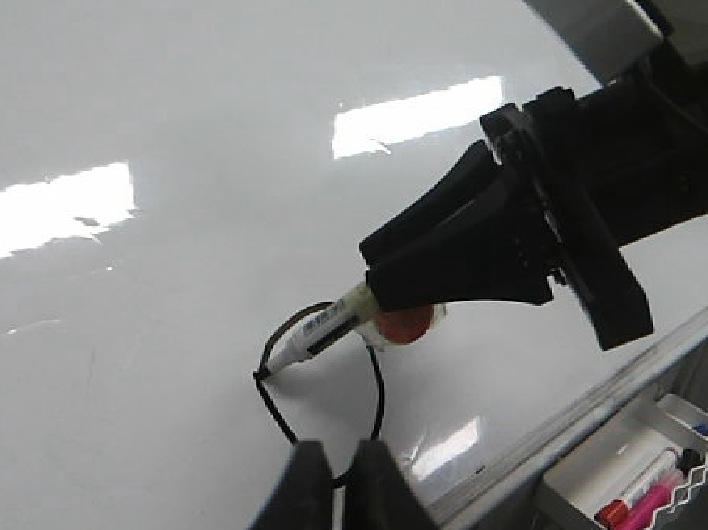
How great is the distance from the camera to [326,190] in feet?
1.396

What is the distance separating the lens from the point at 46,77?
346mm

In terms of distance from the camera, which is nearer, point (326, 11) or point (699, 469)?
point (326, 11)

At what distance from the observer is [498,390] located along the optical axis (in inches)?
17.49

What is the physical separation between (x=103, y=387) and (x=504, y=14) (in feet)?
1.528

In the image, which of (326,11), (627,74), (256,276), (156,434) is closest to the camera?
(627,74)

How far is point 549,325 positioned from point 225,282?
23.8 cm

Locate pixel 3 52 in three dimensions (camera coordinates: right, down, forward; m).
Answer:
(-0.153, -0.093, 0.338)

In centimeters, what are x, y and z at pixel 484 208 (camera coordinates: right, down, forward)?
(4.9, -2.2, 29.3)

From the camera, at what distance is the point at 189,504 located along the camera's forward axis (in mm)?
301

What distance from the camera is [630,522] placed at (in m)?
0.633

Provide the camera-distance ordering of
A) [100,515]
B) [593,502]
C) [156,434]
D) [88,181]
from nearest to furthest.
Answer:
[100,515] → [156,434] → [88,181] → [593,502]

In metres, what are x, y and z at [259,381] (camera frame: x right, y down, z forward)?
(-0.043, 0.053, 0.347)

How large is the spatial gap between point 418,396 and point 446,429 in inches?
0.92

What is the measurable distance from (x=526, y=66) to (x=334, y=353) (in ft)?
1.115

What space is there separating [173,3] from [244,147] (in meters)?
0.088

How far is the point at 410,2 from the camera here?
55.5 centimetres

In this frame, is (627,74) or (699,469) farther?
(699,469)

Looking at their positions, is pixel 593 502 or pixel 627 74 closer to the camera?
pixel 627 74

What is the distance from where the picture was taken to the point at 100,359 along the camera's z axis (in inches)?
12.01

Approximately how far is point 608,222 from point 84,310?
20.5 centimetres

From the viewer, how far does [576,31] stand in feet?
0.814

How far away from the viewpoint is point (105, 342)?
309 millimetres
